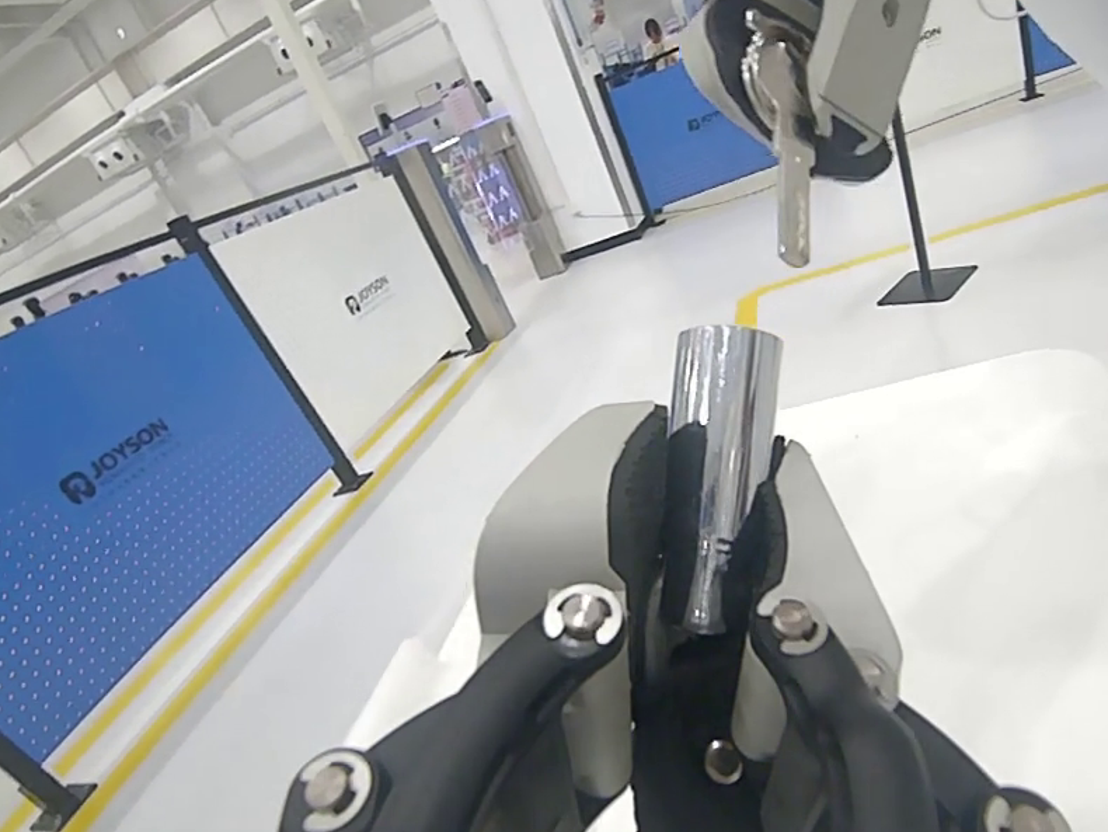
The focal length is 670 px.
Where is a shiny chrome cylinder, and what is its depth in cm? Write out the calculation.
Pixel: (724, 387)
Opposite edges: (705, 634), (730, 326)
Size in the image = √((730 - 705)² + (634 - 326)²) = 309 px
Actual size ≈ 5.1 cm
Distance = focal length × actual size / size in the image = 670 × 5.1 / 309 = 11.1 cm
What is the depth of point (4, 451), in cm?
171.7
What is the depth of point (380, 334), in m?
3.267
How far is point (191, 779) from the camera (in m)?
1.584
